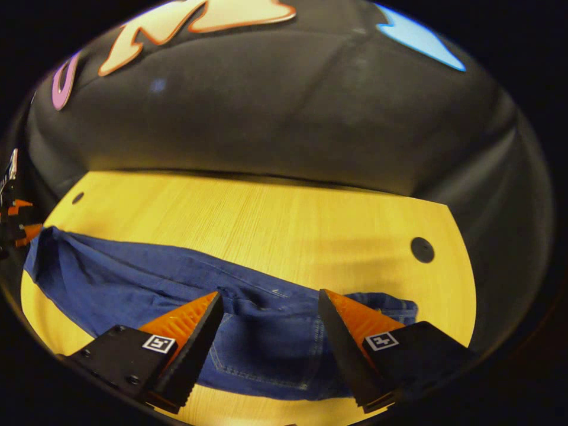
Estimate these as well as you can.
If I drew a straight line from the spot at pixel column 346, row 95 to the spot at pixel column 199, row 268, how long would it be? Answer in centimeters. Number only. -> 32.9
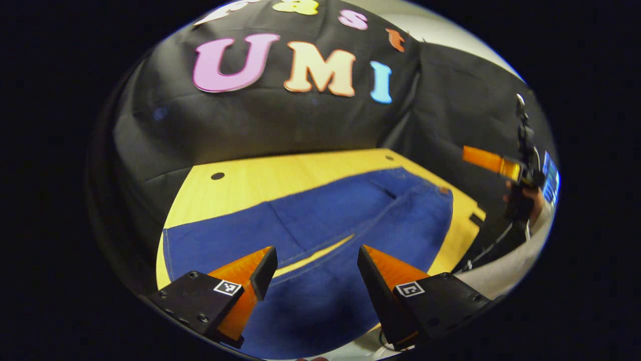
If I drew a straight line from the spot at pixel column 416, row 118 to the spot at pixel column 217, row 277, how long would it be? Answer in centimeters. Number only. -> 110.0
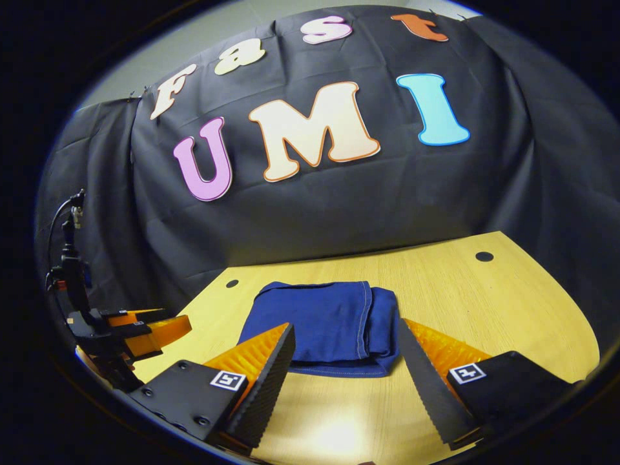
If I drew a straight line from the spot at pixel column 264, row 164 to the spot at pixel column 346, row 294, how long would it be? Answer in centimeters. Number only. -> 50.8
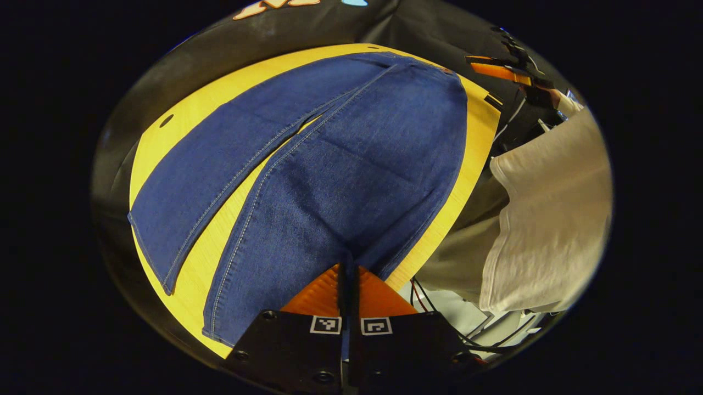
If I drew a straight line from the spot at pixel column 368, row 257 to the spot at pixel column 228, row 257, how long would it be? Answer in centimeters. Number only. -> 12.7
